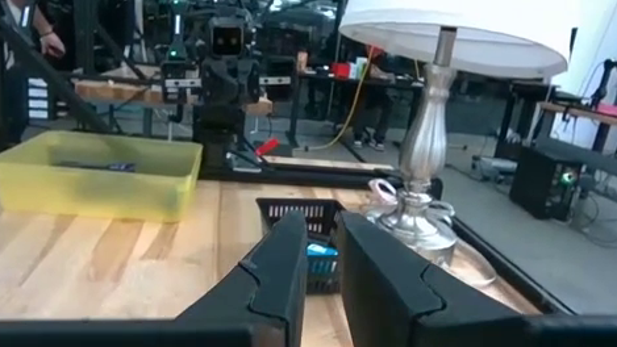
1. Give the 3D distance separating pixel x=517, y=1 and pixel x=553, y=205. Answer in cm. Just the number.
321
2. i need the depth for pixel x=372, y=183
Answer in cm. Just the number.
70
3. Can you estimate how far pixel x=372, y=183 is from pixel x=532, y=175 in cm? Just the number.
303
